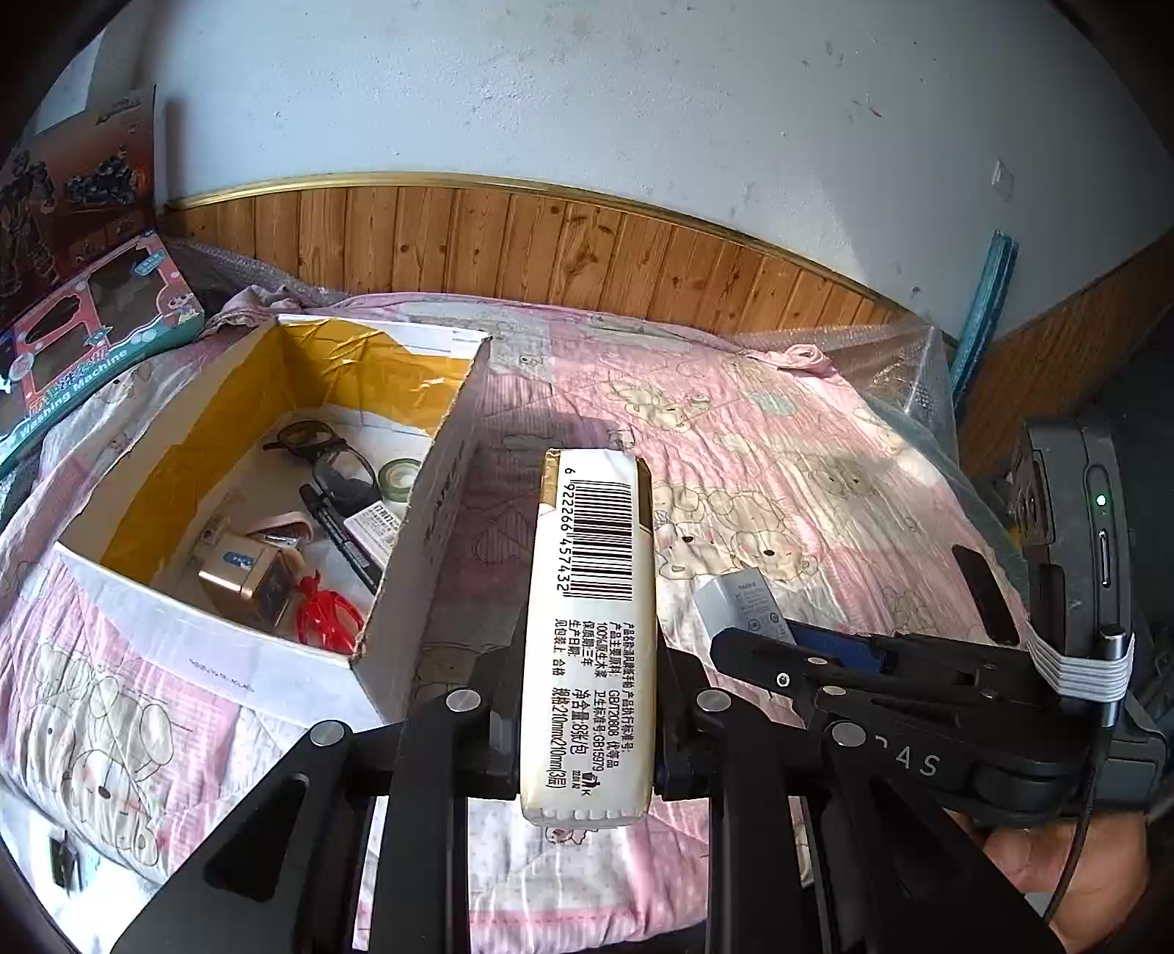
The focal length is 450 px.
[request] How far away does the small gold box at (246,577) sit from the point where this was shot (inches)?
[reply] 8.8 inches.
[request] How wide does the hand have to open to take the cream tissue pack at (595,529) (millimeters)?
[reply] 24 millimeters.
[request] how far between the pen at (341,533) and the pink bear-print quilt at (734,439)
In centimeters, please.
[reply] 47.1 centimeters.
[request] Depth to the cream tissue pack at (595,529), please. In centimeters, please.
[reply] 8.8 centimeters.
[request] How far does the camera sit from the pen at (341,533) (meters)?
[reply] 0.313 meters.
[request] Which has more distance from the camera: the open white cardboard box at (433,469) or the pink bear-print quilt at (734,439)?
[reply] The pink bear-print quilt.
